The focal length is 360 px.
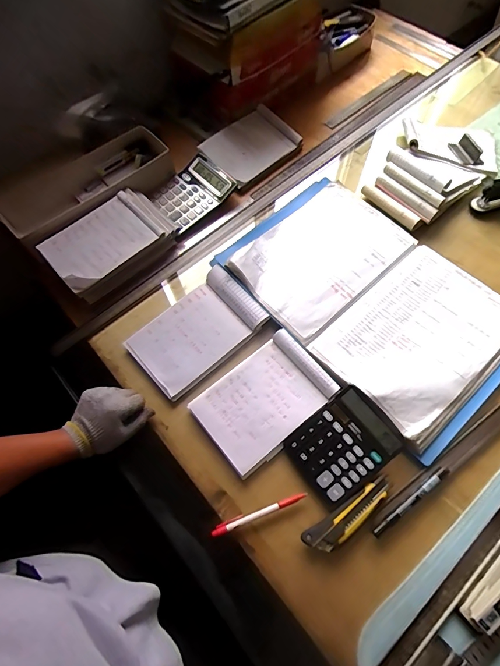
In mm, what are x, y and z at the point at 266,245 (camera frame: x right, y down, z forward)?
(31, -163, 677)

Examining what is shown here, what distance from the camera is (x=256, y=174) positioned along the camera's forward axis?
2.521 ft

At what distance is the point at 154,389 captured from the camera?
605 mm

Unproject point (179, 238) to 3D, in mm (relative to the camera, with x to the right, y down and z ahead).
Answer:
(-144, -193, 735)

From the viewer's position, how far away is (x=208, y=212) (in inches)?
29.26

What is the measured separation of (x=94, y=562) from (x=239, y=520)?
0.649 feet

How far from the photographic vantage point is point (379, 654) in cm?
44.5

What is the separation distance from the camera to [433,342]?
58.6 centimetres

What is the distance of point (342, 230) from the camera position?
2.250 feet

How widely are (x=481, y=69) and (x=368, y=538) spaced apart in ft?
3.642

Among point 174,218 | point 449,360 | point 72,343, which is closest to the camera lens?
point 449,360

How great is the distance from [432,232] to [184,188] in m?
0.508

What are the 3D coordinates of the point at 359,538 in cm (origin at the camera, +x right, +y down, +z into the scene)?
(15.1, 28.4, 49.7)

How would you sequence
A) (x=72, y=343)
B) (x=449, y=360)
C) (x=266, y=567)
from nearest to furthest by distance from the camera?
(x=266, y=567)
(x=449, y=360)
(x=72, y=343)

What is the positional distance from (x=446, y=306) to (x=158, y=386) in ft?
1.664

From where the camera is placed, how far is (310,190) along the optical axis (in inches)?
29.04

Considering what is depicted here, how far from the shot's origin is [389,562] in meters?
0.494

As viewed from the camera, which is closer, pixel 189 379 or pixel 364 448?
pixel 364 448

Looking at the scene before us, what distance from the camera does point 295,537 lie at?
0.516m

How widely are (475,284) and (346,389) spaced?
30.8 centimetres

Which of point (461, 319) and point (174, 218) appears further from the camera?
point (174, 218)

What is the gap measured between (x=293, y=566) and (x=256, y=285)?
43.4 cm
